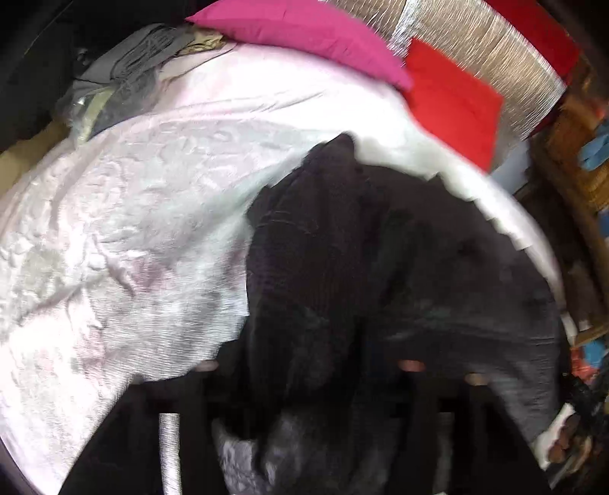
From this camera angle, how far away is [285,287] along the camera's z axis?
0.323 feet

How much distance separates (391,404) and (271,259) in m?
0.08

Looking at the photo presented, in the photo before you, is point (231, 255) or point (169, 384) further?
point (231, 255)

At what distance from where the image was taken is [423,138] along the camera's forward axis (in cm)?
41.4

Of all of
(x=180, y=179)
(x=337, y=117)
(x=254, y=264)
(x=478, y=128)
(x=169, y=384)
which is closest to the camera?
(x=169, y=384)

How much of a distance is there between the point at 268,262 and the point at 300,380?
5.3cm

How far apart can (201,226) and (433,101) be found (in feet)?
2.34

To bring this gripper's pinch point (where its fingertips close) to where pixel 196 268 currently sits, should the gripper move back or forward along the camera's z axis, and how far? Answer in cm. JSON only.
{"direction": "forward", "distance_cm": 2.5}

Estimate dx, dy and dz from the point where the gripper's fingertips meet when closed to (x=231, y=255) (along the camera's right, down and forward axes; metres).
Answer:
(-0.054, -0.039, 0.038)

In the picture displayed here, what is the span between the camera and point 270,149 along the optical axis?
24.8cm

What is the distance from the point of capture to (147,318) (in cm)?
12.7

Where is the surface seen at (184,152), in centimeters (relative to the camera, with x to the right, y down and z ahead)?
(-13.6, -12.2, 21.8)

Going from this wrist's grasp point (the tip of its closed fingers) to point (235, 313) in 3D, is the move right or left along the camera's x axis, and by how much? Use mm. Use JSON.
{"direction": "left", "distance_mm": 46}

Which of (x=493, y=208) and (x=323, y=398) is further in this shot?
(x=493, y=208)

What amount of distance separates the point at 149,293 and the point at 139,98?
346 mm

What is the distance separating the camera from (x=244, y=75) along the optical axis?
29.1 centimetres

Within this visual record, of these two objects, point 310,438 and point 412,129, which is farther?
point 412,129

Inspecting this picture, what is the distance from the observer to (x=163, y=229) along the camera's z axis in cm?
16.4

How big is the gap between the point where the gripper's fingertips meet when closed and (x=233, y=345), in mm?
52

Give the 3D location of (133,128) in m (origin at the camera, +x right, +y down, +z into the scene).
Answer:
(-0.241, -0.185, 0.221)

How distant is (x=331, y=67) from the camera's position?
1.012 feet

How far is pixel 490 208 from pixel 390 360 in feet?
1.59

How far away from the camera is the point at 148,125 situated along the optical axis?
0.762 feet

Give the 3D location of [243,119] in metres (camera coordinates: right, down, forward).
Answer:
(-0.089, -0.205, 0.285)

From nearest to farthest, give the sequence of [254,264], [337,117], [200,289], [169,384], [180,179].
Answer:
[169,384] < [254,264] < [200,289] < [180,179] < [337,117]

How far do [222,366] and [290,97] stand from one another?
385 millimetres

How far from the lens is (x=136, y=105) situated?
23.8cm
